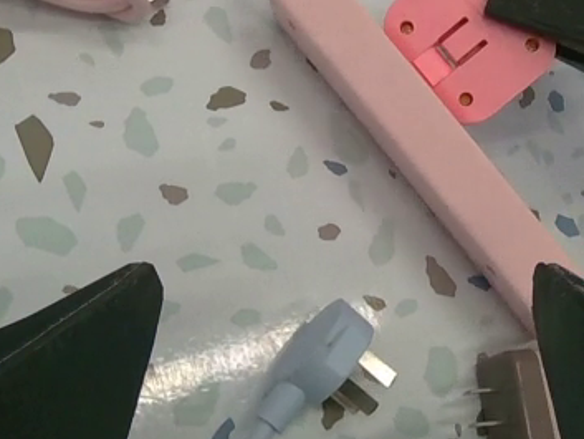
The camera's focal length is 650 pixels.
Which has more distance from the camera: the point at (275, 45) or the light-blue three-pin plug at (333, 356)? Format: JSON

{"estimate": "point at (275, 45)"}

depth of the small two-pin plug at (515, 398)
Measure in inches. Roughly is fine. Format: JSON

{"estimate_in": 10}

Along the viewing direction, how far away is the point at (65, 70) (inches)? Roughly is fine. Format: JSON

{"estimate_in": 10}

